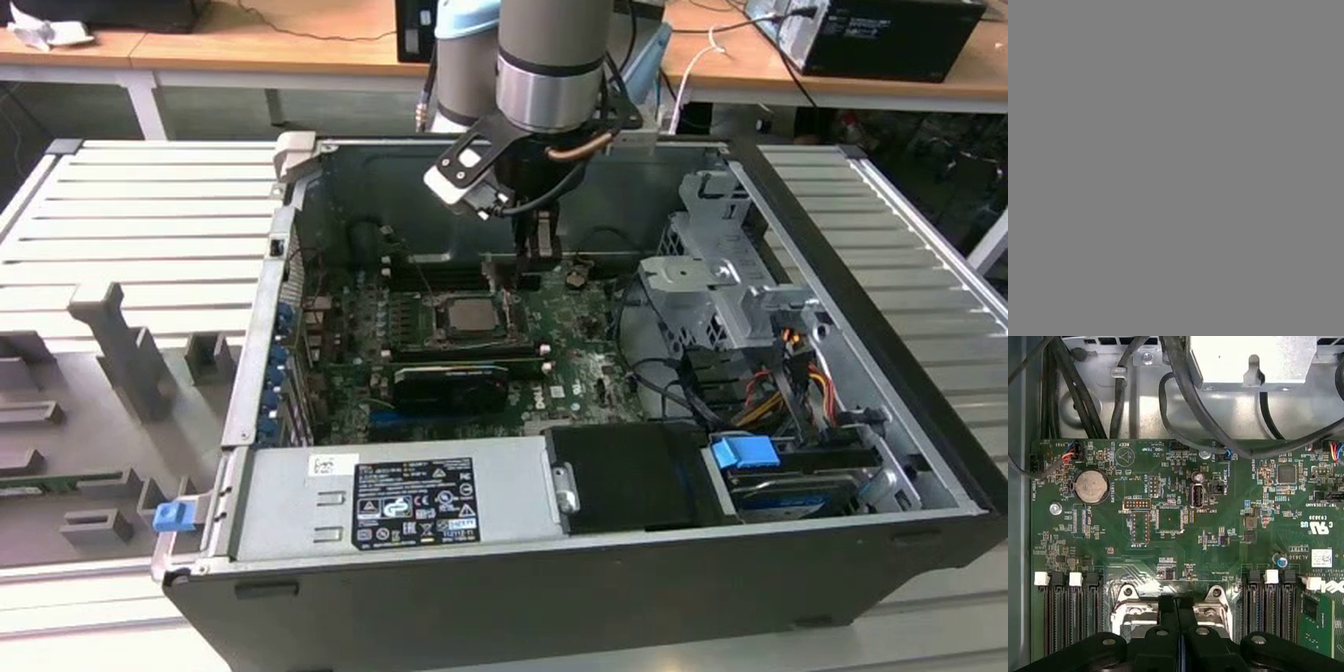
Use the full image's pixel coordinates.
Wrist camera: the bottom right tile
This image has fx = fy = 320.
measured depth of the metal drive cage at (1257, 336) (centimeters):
12
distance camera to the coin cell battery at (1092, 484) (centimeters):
20
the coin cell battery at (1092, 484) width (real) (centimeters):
2
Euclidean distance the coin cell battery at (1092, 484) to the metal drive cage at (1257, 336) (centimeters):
12
